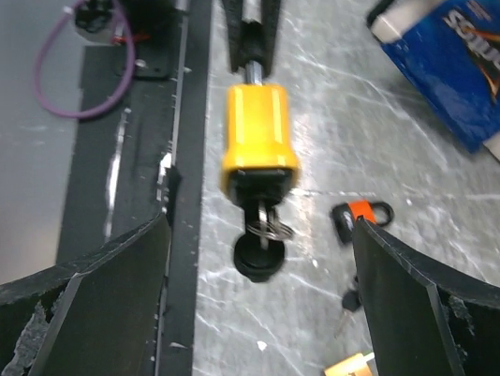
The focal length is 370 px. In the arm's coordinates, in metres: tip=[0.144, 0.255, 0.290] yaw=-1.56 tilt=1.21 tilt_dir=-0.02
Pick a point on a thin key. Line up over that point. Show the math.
Thin key: pixel (350, 302)
Going straight down, the gripper lands at: (259, 228)
Offset right in the picture ~ 0.112 m
Offset up in the picture ~ -0.022 m
Picture right, in the arm's axes = (cos(yaw), sin(yaw)) = (cos(-1.56), sin(-1.56)) = (0.011, -1.000)
Picture up, in the arm's axes = (-sin(yaw), cos(yaw)) = (1.000, 0.011)
Move = offset right * picture right + offset up * picture up = 0.112 * (0.011, -1.000) + (-0.022) * (1.000, 0.011) = (-0.021, -0.112) m
New position = tip + move = (0.144, 0.255) + (-0.021, -0.112) = (0.123, 0.143) m
Length of the move = sqrt((-0.021)**2 + (-0.112)**2) = 0.114 m
Lined up before moving (within 0.02 m)? 0.114 >= 0.02, so no
